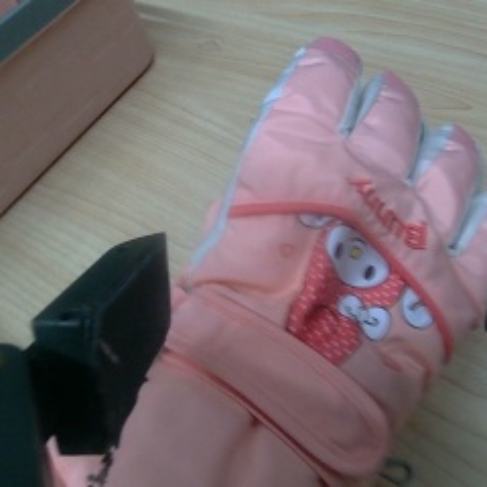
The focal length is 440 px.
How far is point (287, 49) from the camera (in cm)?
32.3
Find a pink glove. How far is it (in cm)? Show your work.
Location: (331, 291)
Edges: (199, 250), (439, 366)
Span in the image = sqrt((439 - 199)^2 + (366 - 250)^2) = 267 px
Real span: about 8.2 cm
Distance = focal length * real span / span in the image = 440 * 8.2 / 267 = 13.5 cm
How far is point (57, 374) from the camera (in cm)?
6.5
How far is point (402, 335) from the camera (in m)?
0.132
